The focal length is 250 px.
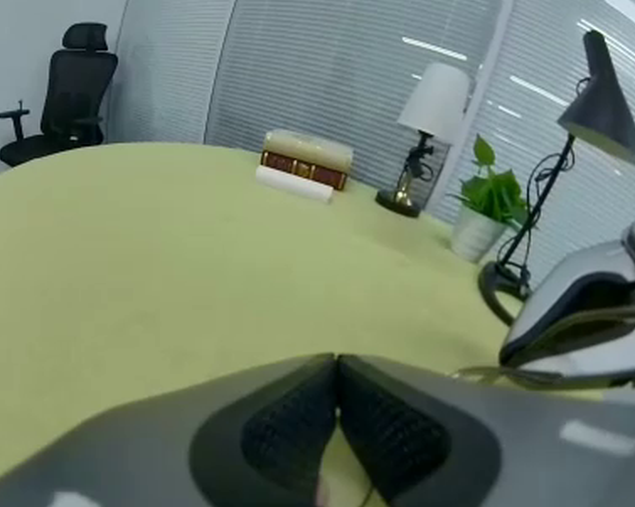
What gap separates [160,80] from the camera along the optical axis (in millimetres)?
1124

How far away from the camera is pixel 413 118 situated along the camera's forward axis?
518mm

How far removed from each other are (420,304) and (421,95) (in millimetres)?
496

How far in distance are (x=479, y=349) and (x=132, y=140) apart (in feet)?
6.587

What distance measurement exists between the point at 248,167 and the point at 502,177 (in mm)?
555

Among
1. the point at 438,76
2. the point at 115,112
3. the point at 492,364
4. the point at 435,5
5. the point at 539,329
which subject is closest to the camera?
the point at 539,329

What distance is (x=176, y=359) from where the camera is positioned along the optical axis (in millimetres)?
156

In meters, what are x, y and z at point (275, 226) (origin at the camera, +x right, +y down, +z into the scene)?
(-0.061, -0.038, 0.362)

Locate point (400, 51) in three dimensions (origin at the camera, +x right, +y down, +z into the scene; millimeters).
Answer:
(282, -692, 690)

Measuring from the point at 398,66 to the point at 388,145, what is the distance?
286 mm

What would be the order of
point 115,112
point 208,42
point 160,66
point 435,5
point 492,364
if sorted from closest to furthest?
point 492,364
point 435,5
point 208,42
point 160,66
point 115,112

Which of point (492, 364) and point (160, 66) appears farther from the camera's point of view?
point (160, 66)

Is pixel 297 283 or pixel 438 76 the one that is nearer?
pixel 297 283

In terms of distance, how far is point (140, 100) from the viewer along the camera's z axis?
1239mm

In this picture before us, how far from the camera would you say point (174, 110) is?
1158 mm

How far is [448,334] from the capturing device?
0.256 m

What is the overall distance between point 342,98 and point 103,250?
89.5 cm

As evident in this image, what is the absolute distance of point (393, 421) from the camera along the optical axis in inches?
2.87

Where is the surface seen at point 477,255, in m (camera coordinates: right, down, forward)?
(0.321, 0.009, 0.460)

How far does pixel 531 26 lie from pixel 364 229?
36.60 inches

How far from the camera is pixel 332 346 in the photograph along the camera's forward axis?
206 millimetres

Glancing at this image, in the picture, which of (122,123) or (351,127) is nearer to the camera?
(351,127)

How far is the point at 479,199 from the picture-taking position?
0.418 m
